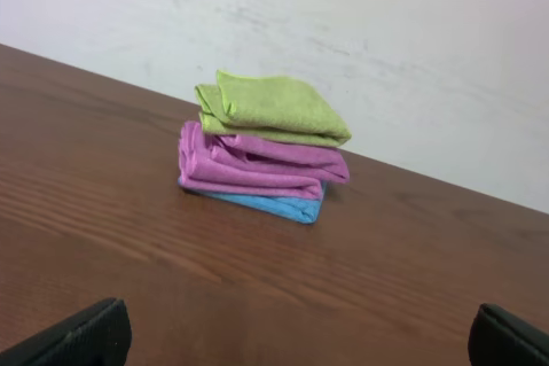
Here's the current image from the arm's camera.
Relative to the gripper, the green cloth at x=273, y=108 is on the left.
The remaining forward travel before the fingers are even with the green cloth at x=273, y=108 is 13 inches.
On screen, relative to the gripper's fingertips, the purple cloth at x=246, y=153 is higher.
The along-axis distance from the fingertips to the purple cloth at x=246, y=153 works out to 12 inches.
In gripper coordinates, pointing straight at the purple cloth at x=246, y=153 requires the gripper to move down.
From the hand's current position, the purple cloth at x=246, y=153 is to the left.
